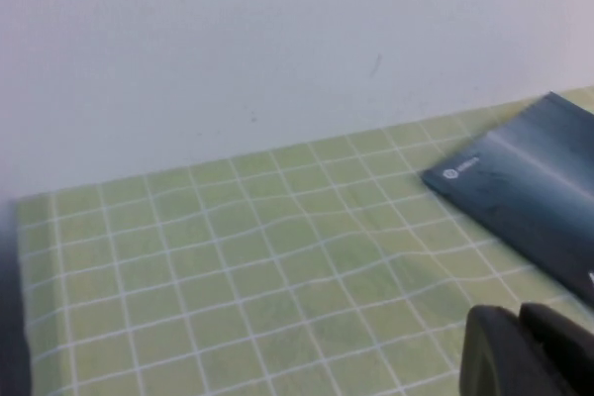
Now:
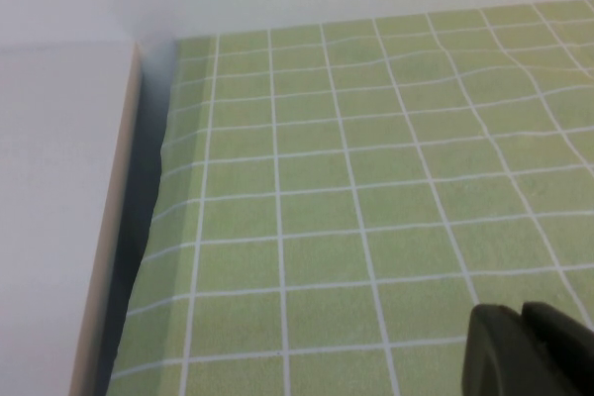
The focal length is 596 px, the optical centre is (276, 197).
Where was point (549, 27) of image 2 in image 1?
[323, 168]
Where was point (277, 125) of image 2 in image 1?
[125, 295]
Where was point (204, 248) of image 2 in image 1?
out of view
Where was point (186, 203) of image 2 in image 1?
[62, 391]
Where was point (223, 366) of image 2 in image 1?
out of view
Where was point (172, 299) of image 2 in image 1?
out of view
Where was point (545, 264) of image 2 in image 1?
out of view
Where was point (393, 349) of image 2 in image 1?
out of view
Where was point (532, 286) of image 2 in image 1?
out of view
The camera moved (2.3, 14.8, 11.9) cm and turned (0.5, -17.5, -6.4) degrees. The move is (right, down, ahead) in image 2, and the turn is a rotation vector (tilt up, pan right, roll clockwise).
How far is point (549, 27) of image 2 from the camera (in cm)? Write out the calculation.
Match in image 1: (323, 168)
Lens distortion: small
With the camera's turn undone = (323, 168) rotated by (-0.5, 17.5, 6.4) degrees = (519, 188)
Shift in y = 188 - 27 = 161 px
Pixels from centre = 188 - 197 = -9 px
Depth = (focal length * move down - pixels from centre * move ahead) / shift = (596 * 14.8 - (-9) * 11.9) / 161 = (8820.8 - (-107.1)) / 161 = 8927.9 / 161 = 55.5 cm
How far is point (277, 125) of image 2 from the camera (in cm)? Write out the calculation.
Match in image 1: (125, 295)
Lens distortion: small
With the camera's turn undone = (125, 295) rotated by (-0.5, 17.5, 6.4) degrees = (300, 290)
Shift in y = 290 - 125 = 165 px
Pixels from centre = 290 - 197 = 93 px
Depth = (focal length * move down - pixels from centre * move ahead) / shift = (596 * 14.8 - 93 * 11.9) / 165 = (8820.8 - 1106.7) / 165 = 7714.1 / 165 = 46.8 cm
